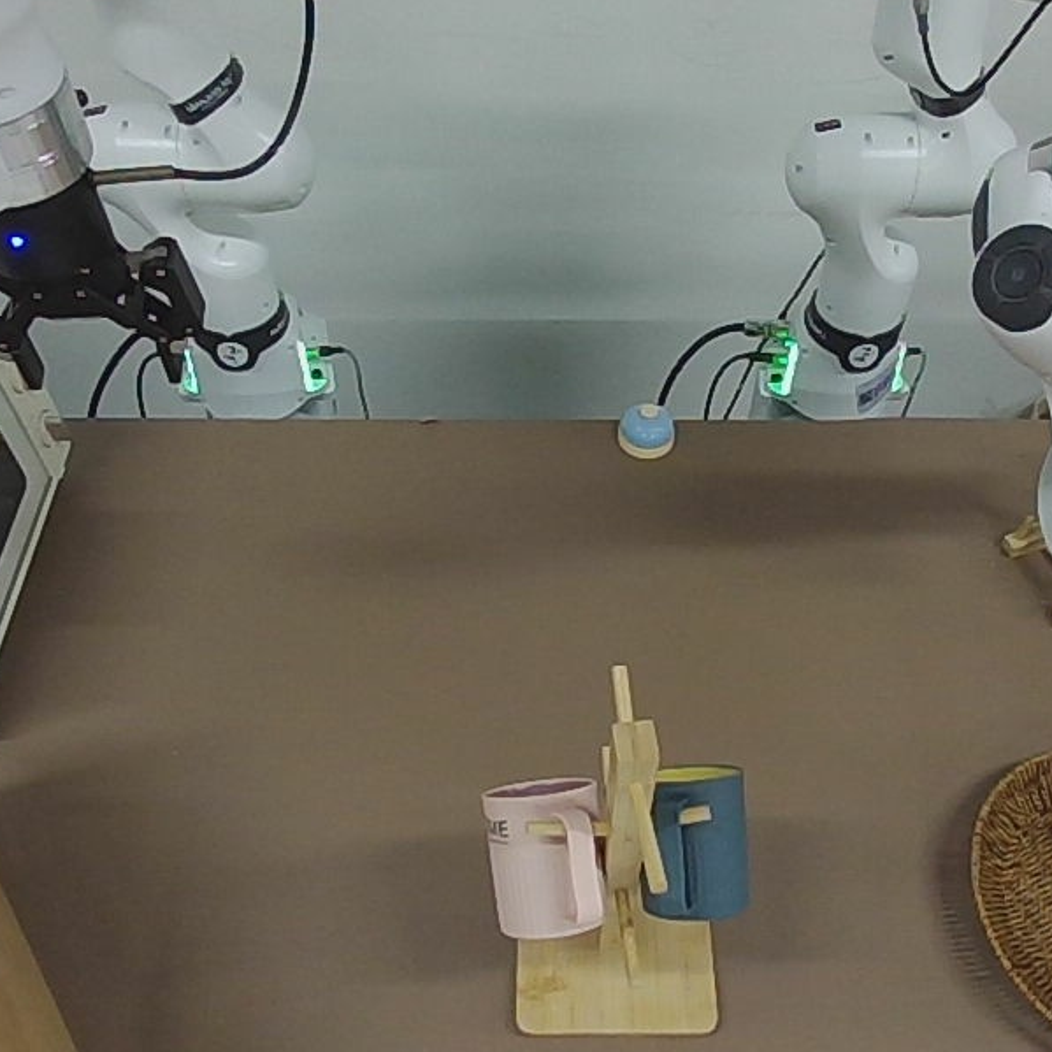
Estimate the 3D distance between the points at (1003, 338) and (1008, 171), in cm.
13.1
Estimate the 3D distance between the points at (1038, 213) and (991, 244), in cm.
3.6
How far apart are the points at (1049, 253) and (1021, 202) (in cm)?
6.1
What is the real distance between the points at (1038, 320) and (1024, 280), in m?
0.030
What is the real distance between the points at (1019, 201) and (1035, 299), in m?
0.086
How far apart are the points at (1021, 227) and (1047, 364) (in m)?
0.103
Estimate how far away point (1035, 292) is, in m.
0.738
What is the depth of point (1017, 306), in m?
0.747
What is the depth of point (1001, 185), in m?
0.794
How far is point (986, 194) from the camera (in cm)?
80.9
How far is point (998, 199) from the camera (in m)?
0.796
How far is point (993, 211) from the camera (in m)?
0.802
